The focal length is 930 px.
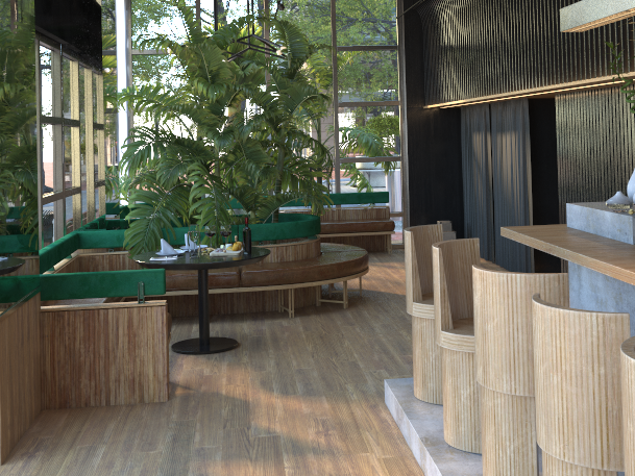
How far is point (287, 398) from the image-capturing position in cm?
617

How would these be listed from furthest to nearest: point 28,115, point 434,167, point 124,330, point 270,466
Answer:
point 434,167 > point 124,330 > point 28,115 > point 270,466

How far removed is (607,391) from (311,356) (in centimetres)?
449

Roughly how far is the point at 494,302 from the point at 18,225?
9.91 ft

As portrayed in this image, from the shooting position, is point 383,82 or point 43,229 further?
point 383,82

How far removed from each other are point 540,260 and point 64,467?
21.6 ft

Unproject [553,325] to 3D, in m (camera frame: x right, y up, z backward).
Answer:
(0.75, -0.28, -2.99)

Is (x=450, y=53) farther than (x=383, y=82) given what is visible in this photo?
No

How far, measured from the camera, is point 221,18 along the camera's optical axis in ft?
42.8

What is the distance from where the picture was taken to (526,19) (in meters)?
8.41

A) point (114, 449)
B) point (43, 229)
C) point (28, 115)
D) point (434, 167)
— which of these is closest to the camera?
point (114, 449)

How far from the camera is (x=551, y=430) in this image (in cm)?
305

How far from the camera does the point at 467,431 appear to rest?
4.58 m

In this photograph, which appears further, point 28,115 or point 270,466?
point 28,115

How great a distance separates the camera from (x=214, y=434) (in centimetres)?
550

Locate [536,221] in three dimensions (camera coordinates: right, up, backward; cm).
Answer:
(245, 18, -1033)

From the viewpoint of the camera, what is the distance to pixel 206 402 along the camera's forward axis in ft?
20.2

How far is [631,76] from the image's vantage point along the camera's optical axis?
616cm

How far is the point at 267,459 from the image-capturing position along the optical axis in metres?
5.05

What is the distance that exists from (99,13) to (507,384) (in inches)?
252

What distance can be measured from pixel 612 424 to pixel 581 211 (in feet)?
9.77

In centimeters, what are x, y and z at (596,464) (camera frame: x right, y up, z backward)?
(86, -69, -293)

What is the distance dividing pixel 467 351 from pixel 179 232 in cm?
496
